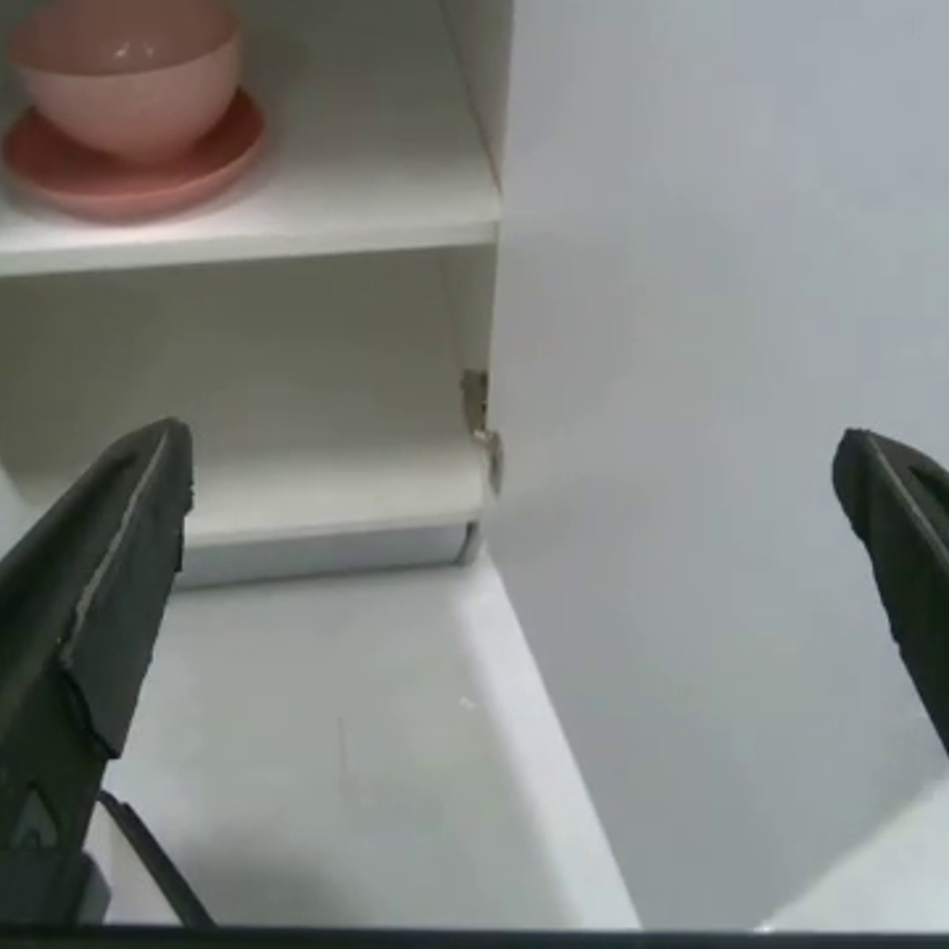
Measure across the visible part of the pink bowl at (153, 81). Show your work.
Physical span: about 12.5 cm
Edges: (25, 81), (238, 81)
Span in pixels = 238 - 25 = 213 px
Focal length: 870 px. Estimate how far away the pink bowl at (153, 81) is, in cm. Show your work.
Depth = focal length * physical span / span in pixels = 870 * 12.5 / 213 = 51.1 cm
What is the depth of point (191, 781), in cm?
73.3
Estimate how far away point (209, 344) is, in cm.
87.3
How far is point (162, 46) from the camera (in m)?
0.597
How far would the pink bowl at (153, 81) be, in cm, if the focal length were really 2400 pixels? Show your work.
Depth = focal length * physical span / span in pixels = 2400 * 12.5 / 213 = 140.8 cm
